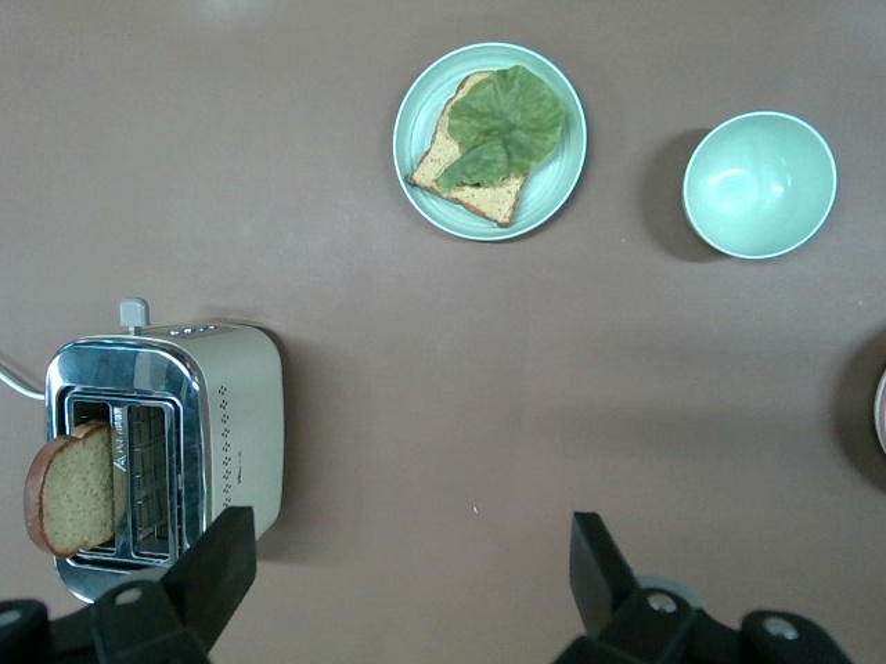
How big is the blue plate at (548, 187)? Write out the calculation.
True span ≈ 20.1 cm
Edge pixels: (490, 43), (490, 240)
Span in the image = 240 - 43 = 197 px
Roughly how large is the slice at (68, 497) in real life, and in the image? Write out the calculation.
True span ≈ 10.3 cm
Edge pixels: (68, 436), (68, 556)
Span in the image = 556 - 436 = 120 px
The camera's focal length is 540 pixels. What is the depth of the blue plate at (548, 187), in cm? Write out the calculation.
Distance from the camera = focal length × true span / span in the image = 540 × 20.1 / 197 = 55.1 cm
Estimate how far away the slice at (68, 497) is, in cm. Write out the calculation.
Distance from the camera = focal length × true span / span in the image = 540 × 10.3 / 120 = 46.4 cm
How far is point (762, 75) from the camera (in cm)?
53.4
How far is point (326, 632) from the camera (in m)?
0.653
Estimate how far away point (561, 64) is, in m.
0.556
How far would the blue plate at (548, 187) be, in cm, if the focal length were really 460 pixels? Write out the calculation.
Distance from the camera = focal length × true span / span in the image = 460 × 20.1 / 197 = 46.9 cm
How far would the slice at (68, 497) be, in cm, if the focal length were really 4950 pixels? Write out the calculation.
Distance from the camera = focal length × true span / span in the image = 4950 × 10.3 / 120 = 424.9 cm
